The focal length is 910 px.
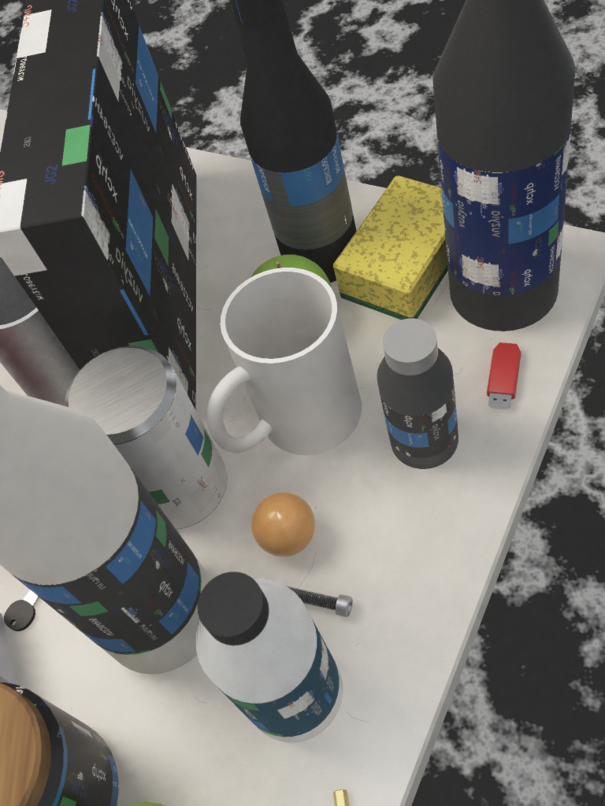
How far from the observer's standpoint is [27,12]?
0.579m

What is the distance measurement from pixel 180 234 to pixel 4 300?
5.42 inches

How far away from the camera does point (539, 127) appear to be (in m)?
0.486

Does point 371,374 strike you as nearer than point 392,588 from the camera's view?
No

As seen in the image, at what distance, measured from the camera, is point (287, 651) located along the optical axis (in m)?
0.425

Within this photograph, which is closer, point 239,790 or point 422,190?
point 239,790

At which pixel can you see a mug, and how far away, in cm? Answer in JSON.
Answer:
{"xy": [296, 386], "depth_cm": 54.0}

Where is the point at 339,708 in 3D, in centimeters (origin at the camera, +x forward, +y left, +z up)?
(51.8, -2.1, -17.4)

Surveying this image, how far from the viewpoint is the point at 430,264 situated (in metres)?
0.635

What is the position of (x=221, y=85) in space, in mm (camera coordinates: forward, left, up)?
(1859, 164, 647)

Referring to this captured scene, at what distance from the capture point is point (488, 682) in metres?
1.142

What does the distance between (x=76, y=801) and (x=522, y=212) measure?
403 mm

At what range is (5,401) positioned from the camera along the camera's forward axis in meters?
0.365

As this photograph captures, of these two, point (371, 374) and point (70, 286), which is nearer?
point (70, 286)

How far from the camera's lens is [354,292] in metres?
0.658

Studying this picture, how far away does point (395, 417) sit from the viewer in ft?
1.784

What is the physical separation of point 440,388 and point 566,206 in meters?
1.111

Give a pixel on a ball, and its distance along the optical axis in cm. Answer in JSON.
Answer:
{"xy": [283, 524], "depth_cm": 54.5}

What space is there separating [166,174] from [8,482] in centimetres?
35.5
